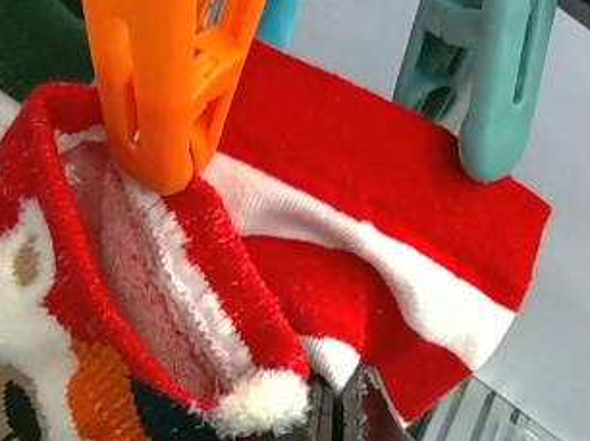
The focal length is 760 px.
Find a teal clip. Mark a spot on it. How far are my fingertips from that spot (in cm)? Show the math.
Where the fingertips would meet: pixel (338, 385), depth ≈ 14.9 cm
Teal clip: pixel (484, 22), depth ≈ 11.5 cm
Forward = object depth - fingertip depth = 11.5 - 14.9 = -3.4 cm
Right of the fingertips ≈ 2.2 cm
Down from the fingertips ≈ -6.0 cm
Distance = sqrt(forward^2 + right^2 + down^2) = sqrt((-3.4)^2 + 2.2^2 + (-6.0)^2) = 7.2 cm
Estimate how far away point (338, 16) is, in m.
0.612
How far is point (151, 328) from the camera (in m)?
0.114
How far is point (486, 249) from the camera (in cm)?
13.4
